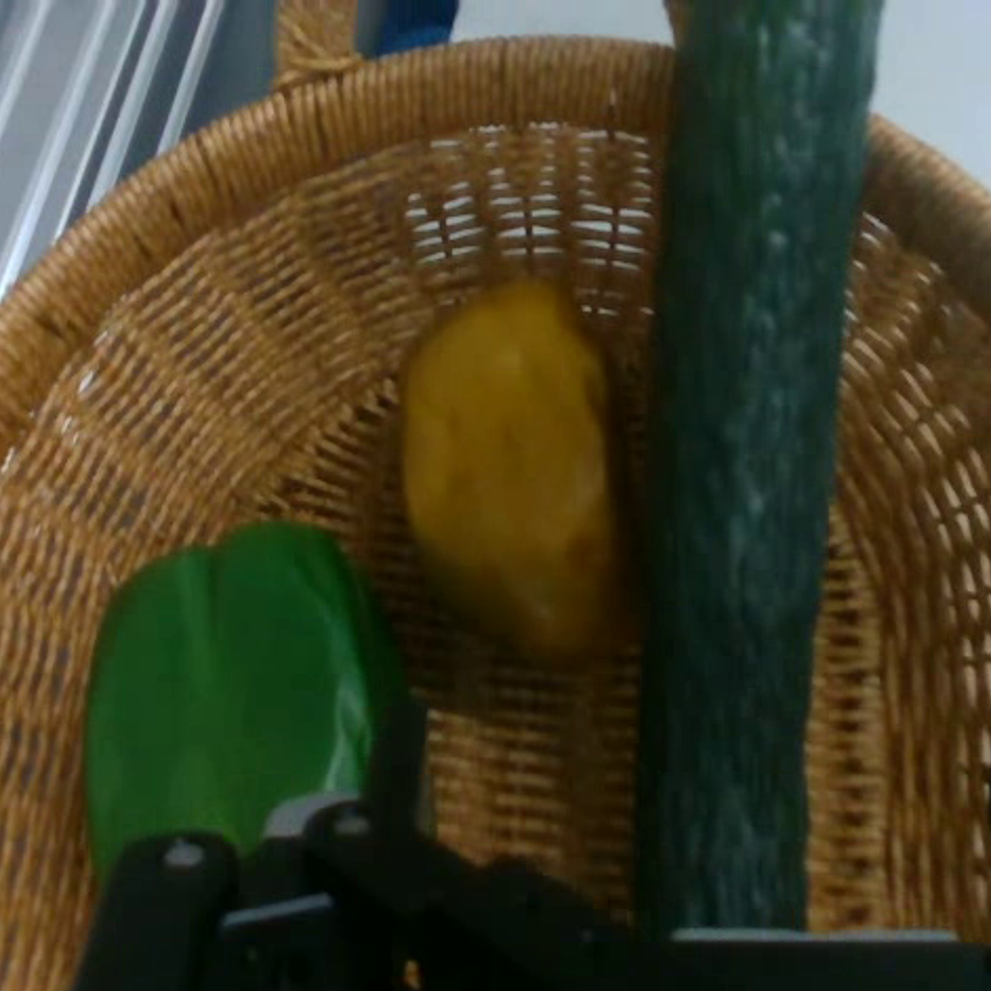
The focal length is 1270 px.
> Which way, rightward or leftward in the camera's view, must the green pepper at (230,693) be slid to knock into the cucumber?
Rightward.
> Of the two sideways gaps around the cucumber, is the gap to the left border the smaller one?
No.
